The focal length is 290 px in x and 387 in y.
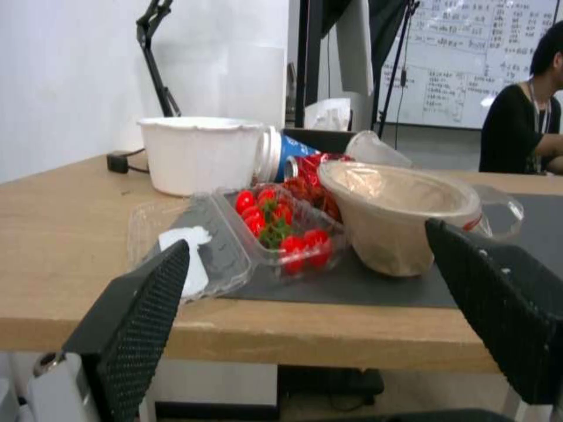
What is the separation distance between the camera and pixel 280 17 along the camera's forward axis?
2.444 feet

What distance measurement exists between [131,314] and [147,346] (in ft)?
0.040

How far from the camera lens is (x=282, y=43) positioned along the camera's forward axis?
75.7cm

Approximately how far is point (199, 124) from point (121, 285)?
565 millimetres

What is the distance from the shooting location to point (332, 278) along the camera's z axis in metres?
0.266

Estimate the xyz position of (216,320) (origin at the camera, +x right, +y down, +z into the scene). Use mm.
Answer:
(-49, 57, 206)

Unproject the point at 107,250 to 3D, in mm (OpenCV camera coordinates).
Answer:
(-183, 27, 293)

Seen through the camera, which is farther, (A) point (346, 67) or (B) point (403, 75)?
(B) point (403, 75)

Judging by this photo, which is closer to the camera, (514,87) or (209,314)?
(209,314)

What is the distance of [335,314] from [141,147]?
77.3 centimetres

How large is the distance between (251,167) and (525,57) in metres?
3.095

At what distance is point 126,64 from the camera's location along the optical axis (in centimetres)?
76.3

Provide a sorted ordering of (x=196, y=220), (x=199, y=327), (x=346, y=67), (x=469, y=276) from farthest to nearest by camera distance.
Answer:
(x=346, y=67)
(x=196, y=220)
(x=199, y=327)
(x=469, y=276)

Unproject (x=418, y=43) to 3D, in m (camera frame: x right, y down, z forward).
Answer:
(1.146, -1.100, 2.407)

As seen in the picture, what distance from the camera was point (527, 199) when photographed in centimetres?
54.8

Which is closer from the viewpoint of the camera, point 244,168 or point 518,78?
point 244,168

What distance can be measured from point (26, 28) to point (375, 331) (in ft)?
3.318

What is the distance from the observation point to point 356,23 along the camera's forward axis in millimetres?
1230

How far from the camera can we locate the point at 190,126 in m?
0.417

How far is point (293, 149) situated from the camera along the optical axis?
515mm

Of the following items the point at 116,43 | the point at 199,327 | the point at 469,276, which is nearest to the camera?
the point at 469,276

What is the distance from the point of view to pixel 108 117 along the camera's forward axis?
79.3cm

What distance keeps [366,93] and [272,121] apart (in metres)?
0.698
